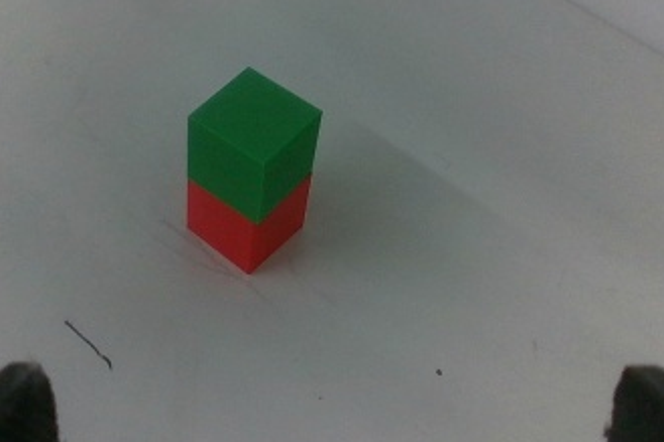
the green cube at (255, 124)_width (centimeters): 7.1
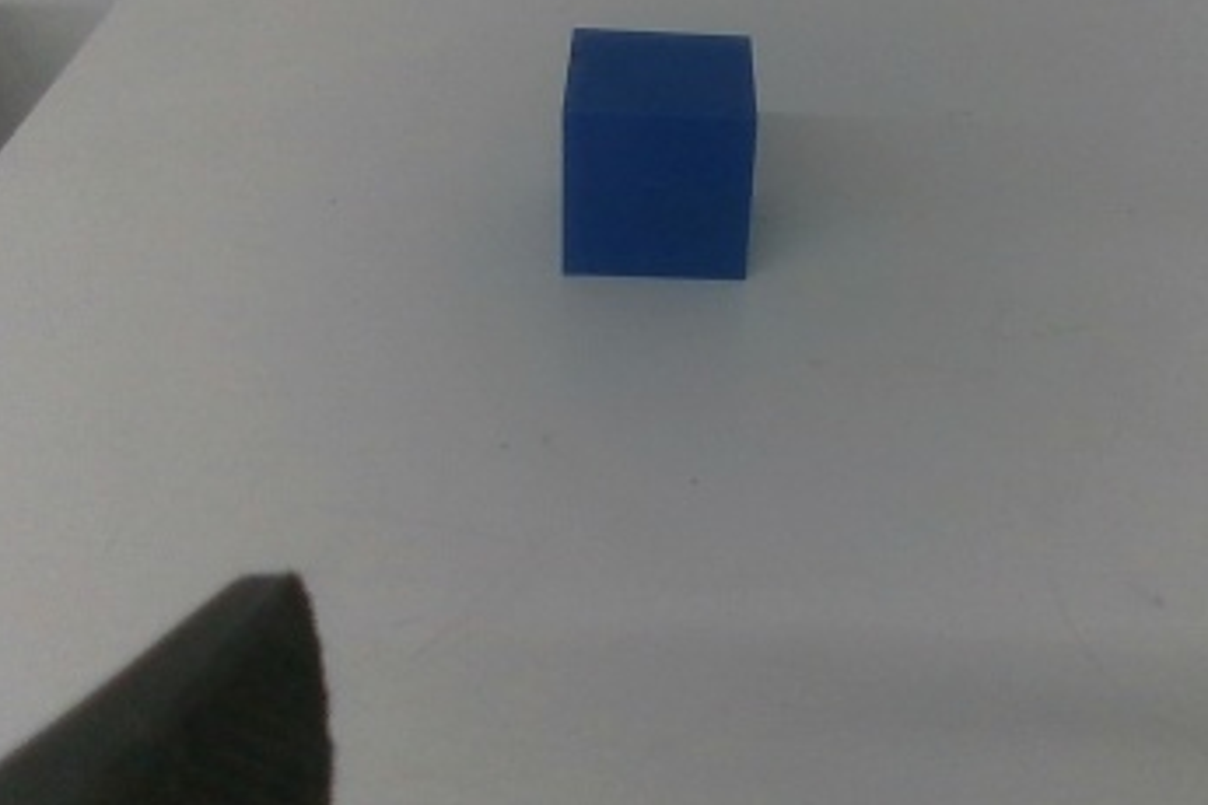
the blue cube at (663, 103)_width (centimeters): 5.0
